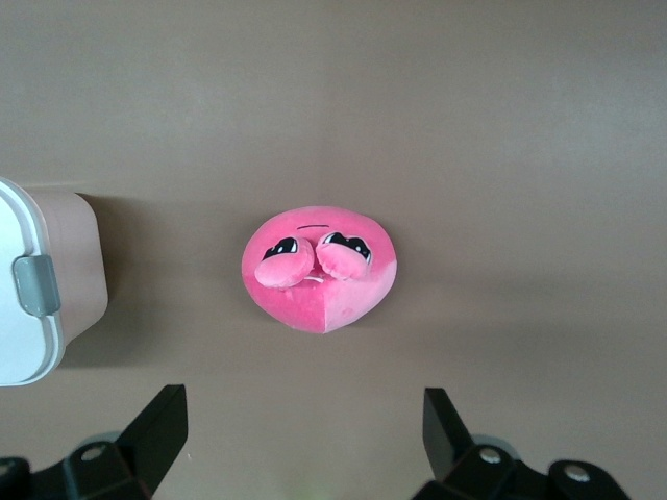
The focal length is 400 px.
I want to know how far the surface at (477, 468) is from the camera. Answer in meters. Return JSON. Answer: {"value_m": 0.100}
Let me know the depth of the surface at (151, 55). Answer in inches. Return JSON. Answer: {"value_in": 20.8}
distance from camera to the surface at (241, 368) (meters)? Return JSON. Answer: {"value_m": 0.602}
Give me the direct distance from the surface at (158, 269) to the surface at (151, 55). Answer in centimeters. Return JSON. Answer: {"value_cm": 29.0}
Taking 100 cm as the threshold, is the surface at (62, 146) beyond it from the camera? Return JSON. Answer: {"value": false}
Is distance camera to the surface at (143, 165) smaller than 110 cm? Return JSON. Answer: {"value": true}
